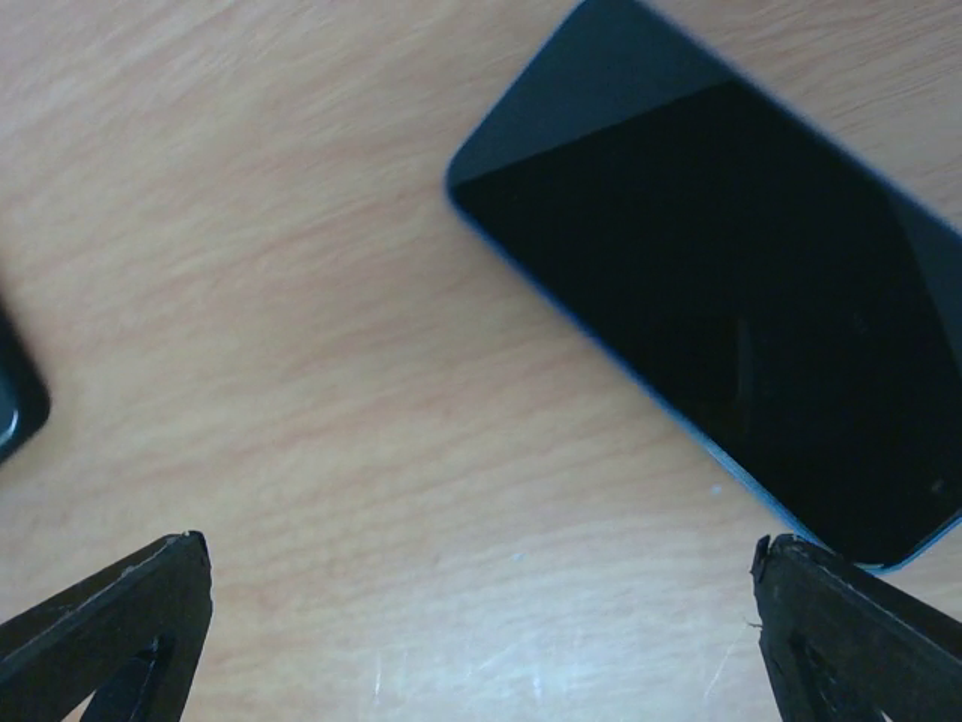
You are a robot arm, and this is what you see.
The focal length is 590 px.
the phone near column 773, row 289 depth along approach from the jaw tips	6.2 cm
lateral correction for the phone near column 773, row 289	Right
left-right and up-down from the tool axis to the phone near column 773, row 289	Right 6.9 cm and up 2.6 cm
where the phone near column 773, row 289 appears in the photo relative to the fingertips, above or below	Above
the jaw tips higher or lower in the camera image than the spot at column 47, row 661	Higher
